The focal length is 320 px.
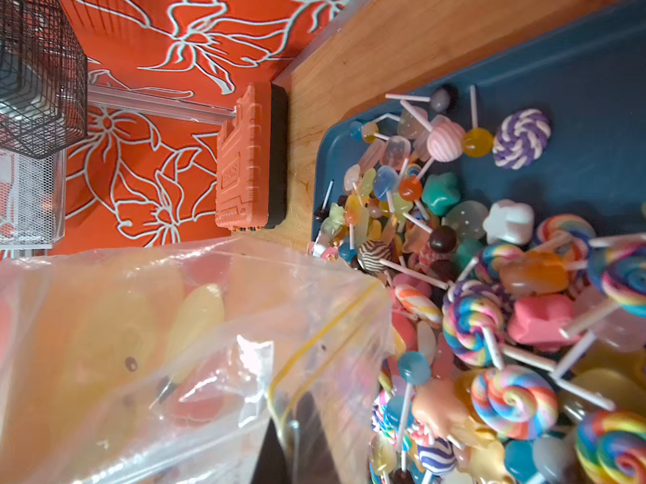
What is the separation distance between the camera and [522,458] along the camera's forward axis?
0.447 ft

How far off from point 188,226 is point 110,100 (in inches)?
12.21

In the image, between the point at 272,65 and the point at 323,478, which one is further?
the point at 272,65

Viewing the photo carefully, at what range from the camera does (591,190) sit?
0.461 ft

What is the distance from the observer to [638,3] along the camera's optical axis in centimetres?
12.3

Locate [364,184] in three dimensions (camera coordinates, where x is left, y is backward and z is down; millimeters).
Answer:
(-31, -250, -42)

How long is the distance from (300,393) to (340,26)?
34.8cm

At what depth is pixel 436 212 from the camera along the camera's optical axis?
20.0cm

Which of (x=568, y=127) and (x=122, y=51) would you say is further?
(x=122, y=51)

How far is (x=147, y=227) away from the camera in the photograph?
73.1cm

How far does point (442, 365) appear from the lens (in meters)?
0.160

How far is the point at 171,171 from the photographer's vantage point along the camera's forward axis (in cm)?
74.4

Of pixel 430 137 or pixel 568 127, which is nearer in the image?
pixel 568 127

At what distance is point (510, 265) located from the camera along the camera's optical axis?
0.143m

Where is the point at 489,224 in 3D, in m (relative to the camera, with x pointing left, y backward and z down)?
(-0.081, -0.165, -0.008)

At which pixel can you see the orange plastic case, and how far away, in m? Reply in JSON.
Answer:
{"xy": [244, 171], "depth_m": 0.448}

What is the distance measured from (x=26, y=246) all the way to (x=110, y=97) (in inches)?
13.35

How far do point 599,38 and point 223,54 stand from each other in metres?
0.482
